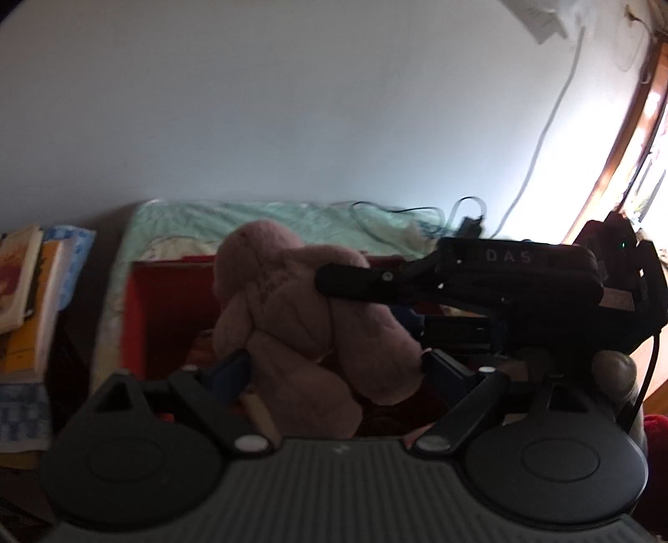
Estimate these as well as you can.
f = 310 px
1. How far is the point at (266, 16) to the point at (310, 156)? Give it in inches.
Close to 11.8 in.
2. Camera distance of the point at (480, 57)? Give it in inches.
Maybe 21.0 in.
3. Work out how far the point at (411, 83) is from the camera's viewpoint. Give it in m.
Its depth is about 0.545 m.
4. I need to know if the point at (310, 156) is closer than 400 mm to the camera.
No.
